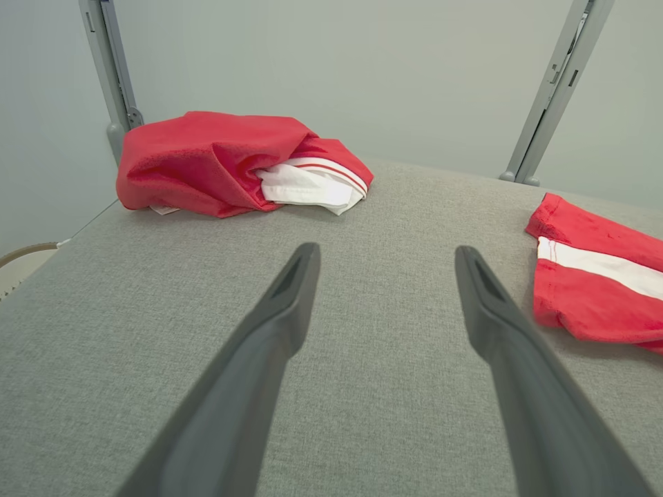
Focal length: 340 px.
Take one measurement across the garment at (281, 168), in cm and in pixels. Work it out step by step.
Physical span ≈ 25.0 cm
Opposite edges: (120, 158), (372, 175)
Span in pixels = √((372 − 120)² + (175 − 158)²) = 253 px
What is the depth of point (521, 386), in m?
0.063
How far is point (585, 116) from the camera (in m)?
0.771
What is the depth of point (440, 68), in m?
0.737
